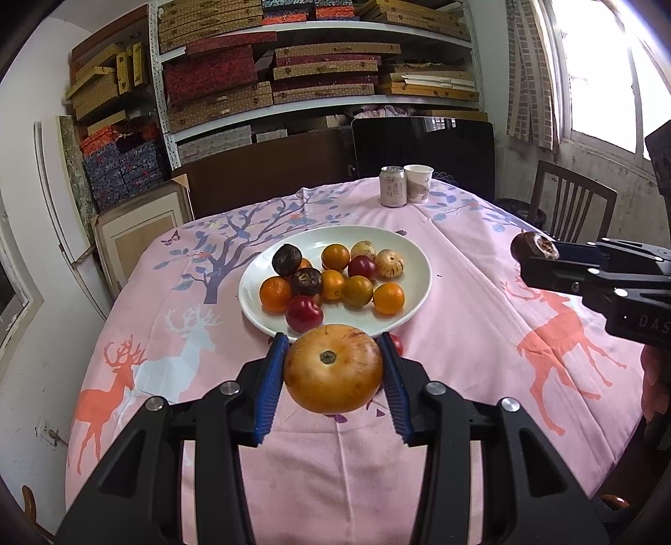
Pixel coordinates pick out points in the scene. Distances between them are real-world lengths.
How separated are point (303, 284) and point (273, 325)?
61 mm

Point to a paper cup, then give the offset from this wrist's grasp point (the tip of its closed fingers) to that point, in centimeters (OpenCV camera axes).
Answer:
(418, 183), offset (20.3, -25.2, 42.3)

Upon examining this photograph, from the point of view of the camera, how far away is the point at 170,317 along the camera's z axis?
332mm

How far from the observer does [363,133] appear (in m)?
1.125

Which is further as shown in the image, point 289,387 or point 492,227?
point 492,227

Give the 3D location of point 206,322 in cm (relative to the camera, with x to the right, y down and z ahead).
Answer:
(-17.3, 6.4, 32.2)

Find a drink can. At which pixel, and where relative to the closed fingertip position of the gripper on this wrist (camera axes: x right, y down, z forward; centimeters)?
[392,186], offset (13.8, -23.9, 42.4)

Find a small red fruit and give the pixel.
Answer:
(396, 344)

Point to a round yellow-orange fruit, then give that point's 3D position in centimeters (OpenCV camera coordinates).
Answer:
(333,368), at (0.1, 3.7, 9.8)

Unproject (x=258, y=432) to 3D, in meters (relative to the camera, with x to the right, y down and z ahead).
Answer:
(-0.022, 0.047, 0.065)

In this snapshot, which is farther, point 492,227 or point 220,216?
point 220,216

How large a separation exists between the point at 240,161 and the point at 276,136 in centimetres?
22.3

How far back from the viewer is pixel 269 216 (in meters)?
0.612

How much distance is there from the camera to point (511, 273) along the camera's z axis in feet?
1.080

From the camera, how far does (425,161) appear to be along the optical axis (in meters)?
1.244

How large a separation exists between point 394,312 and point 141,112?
2017 mm

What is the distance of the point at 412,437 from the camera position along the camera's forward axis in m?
0.064

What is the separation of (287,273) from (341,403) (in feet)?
0.761

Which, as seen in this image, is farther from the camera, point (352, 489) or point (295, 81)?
point (295, 81)

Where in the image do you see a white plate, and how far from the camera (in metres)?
(420, 260), 0.339 metres

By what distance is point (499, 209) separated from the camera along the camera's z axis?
495 mm

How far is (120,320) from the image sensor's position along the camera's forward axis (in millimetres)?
338

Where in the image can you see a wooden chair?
[565, 201]
